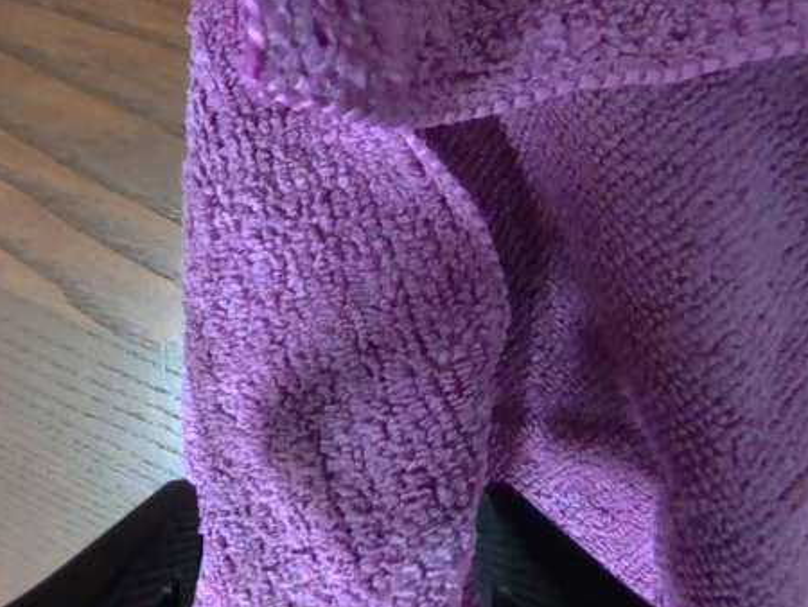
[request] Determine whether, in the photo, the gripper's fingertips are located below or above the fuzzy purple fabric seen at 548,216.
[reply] Below.
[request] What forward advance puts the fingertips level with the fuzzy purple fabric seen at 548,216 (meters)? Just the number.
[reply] 0.024
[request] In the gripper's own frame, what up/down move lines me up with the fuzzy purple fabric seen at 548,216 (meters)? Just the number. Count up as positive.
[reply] 0.045
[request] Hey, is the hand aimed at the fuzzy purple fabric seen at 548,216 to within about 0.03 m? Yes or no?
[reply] No.
